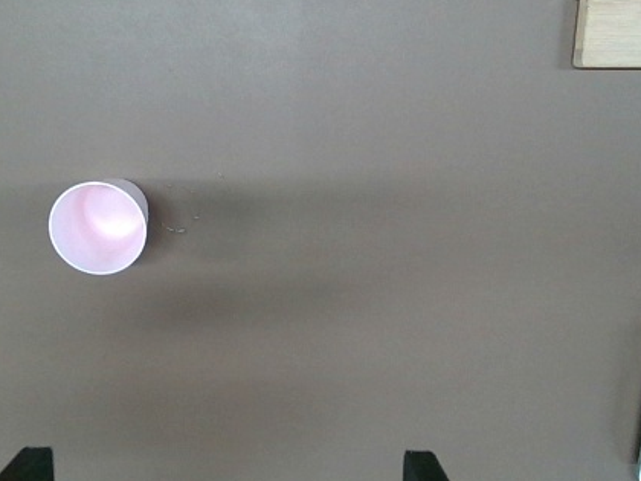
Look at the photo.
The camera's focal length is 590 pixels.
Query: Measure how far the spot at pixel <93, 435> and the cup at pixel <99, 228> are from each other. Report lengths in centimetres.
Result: About 22.4 centimetres.
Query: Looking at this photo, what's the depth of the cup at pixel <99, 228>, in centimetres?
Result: About 52.0 centimetres.
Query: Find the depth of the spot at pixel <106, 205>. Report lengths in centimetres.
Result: About 52.1 centimetres.
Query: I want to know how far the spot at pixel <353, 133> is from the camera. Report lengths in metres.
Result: About 0.547 metres.
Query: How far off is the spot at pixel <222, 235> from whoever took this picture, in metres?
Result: About 0.554 metres.
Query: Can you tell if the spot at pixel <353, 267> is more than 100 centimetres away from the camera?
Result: No.
